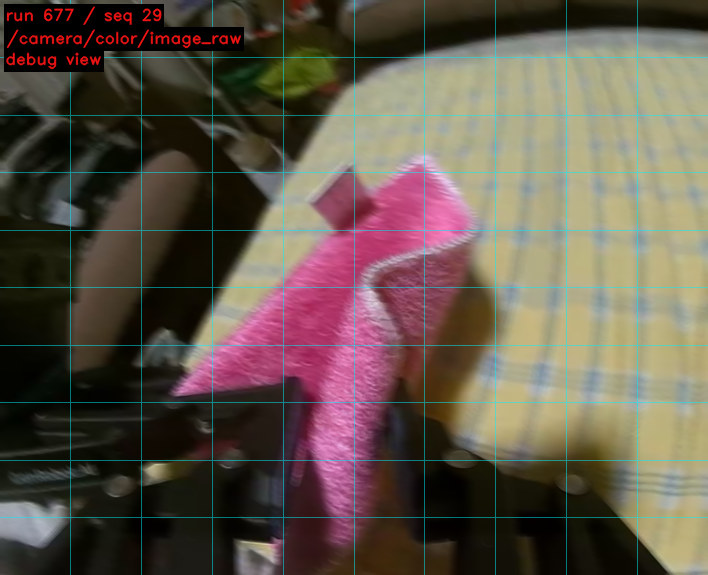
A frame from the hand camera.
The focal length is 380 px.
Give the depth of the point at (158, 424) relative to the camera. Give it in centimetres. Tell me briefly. Depth: 10.4 cm.
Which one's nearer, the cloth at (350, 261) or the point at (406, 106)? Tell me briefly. The cloth at (350, 261), I think.
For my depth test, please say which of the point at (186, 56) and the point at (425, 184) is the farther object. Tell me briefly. The point at (186, 56) is deeper.
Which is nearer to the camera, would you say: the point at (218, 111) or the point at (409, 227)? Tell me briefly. That's the point at (409, 227).
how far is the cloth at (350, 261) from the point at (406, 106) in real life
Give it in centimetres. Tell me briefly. ~32.4 cm
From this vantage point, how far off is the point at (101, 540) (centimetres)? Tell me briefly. Close to 4.4 cm.
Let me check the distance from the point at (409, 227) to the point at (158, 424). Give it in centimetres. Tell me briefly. Looks like 11.3 cm.
